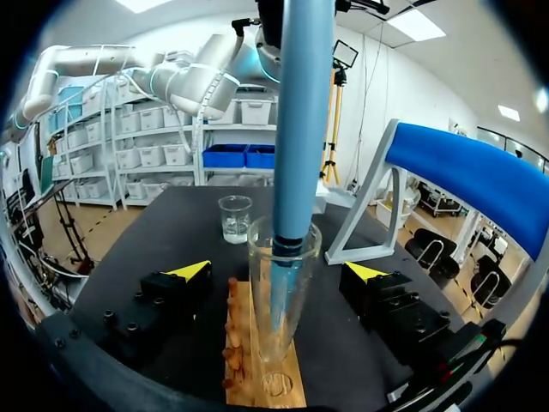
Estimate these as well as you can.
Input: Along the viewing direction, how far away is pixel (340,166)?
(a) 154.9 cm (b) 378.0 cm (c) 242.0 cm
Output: c
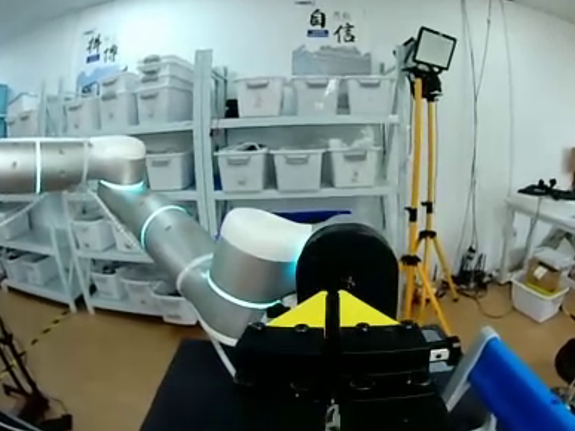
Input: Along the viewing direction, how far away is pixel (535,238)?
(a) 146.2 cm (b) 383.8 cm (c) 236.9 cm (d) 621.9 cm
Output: c
